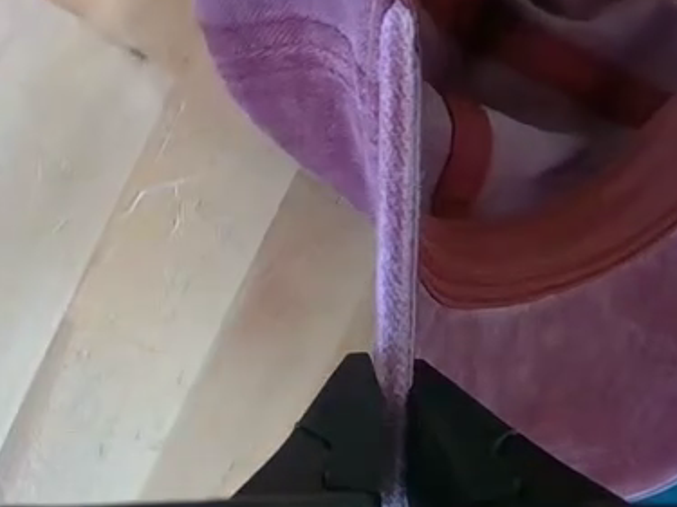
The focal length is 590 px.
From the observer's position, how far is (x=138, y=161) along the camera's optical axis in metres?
0.174

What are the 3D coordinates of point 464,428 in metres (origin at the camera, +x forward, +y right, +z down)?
(0.076, 0.017, 0.023)

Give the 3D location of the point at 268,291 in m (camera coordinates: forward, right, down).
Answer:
(0.199, -0.024, 0.013)

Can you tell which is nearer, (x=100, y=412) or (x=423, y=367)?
(x=423, y=367)

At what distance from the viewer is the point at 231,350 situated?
19.8 centimetres

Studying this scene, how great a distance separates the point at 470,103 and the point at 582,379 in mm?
84

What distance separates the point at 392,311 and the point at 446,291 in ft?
0.237

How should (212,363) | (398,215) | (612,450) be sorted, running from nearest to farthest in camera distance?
(398,215)
(612,450)
(212,363)

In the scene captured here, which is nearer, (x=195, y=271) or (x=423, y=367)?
(x=423, y=367)

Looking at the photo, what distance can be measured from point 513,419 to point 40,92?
0.159 meters

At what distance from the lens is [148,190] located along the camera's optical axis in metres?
0.177

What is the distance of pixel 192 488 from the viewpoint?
202 millimetres

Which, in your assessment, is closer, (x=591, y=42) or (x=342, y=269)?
(x=591, y=42)

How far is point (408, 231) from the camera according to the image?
8.3 cm

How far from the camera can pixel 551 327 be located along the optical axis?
0.532 feet

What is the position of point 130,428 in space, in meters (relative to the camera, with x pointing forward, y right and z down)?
(0.189, -0.068, 0.058)

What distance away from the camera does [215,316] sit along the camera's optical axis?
0.193 meters

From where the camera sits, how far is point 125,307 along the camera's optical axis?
181 mm

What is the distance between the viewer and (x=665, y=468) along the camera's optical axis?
0.548 ft

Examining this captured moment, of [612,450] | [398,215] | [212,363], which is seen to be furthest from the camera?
[212,363]

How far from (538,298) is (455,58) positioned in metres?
0.075

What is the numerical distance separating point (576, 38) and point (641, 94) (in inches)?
1.02

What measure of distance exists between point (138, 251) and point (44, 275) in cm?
2.7
